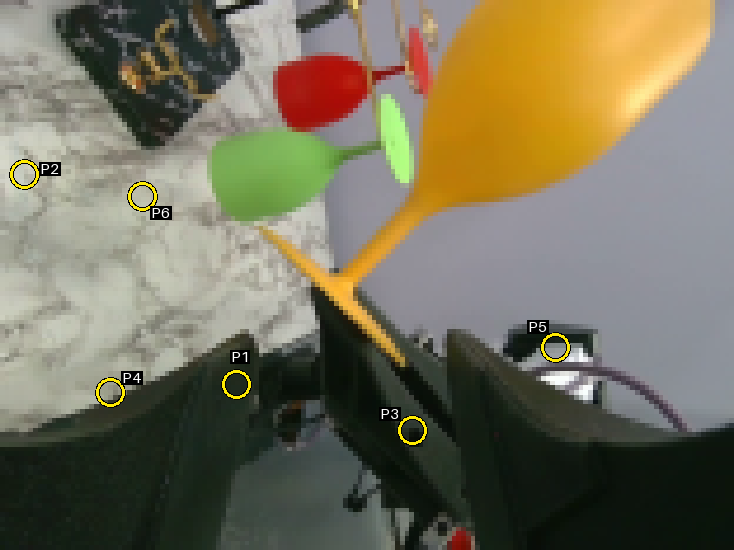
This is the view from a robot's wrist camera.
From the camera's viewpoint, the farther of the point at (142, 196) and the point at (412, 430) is the point at (142, 196).
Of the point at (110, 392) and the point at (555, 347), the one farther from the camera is the point at (555, 347).
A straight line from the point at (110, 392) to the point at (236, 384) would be 37 cm long.
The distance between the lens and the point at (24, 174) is 37 cm.
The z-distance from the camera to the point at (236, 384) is 12 cm.
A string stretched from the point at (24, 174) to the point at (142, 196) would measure 12 cm.
